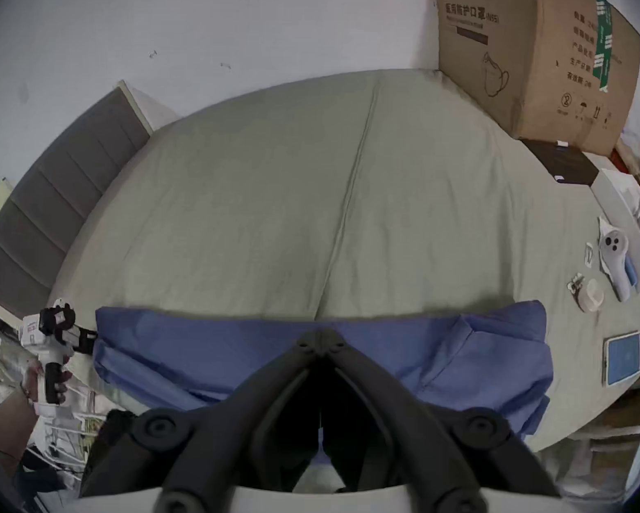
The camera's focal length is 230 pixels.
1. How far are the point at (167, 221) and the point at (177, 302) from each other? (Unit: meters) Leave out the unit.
0.220
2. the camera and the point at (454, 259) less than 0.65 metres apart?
yes
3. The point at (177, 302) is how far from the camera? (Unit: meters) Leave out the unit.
0.328
